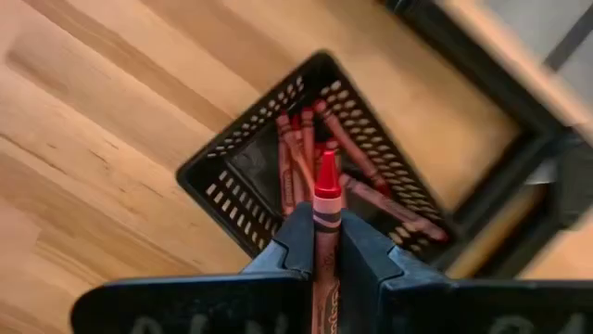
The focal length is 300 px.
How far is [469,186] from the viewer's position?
249 millimetres

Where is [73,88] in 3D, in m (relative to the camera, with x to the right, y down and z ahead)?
(-0.160, -0.055, 0.209)

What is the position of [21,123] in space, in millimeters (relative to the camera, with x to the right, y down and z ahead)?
(-199, -31, 211)

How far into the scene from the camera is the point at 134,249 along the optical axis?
0.786ft

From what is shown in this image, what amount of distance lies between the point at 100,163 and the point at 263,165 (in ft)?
0.40

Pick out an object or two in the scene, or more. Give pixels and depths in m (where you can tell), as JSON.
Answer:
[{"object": "dark mesh basket", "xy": [243, 186]}, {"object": "red crayon", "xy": [324, 209], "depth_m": 0.087}]

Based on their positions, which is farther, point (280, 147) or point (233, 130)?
point (280, 147)

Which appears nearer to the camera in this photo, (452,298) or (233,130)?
(452,298)

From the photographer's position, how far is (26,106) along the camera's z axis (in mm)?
209

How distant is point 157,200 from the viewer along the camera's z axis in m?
0.23

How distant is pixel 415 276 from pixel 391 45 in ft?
0.64

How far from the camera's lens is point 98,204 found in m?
0.23

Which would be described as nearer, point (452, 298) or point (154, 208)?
point (452, 298)

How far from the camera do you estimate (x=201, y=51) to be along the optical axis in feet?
0.69

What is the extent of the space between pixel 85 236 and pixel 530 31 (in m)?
0.38

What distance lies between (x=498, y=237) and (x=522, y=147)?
0.264ft

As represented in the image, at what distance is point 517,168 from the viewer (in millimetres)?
229

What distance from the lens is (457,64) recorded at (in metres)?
0.22
